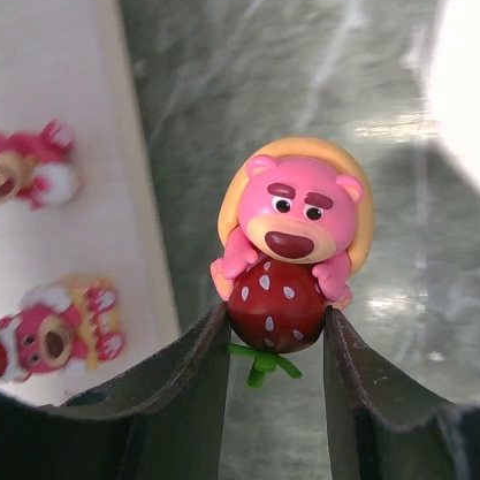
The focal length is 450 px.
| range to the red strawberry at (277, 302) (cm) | 13 |
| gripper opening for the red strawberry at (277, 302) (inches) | 1 |
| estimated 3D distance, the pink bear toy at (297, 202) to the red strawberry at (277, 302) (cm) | 3 |
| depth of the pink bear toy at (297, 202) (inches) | 5 |
